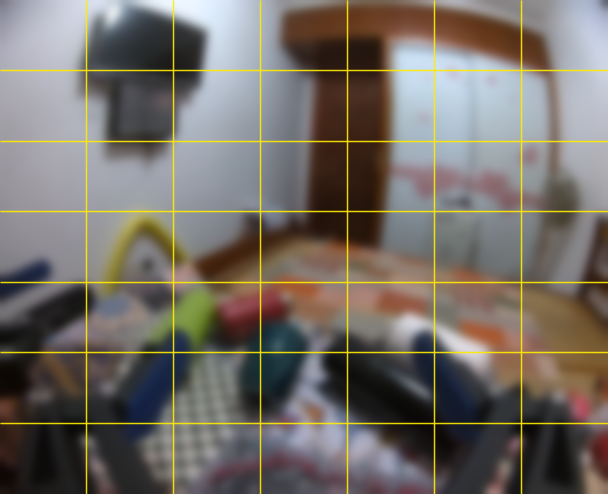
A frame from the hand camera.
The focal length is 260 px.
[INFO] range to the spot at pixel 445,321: 30.0 in.
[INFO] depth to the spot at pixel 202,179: 63.1 in.
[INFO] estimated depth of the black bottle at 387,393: 8.8 in.
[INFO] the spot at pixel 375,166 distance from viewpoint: 103.0 in.
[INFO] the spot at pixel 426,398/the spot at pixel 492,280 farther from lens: The spot at pixel 492,280.
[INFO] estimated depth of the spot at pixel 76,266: 34.4 in.
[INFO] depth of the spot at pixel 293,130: 104.0 in.
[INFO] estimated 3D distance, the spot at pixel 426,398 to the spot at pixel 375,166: 105.7 in.
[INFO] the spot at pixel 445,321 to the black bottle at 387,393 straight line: 26.5 in.
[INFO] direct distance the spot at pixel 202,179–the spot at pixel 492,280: 71.7 in.
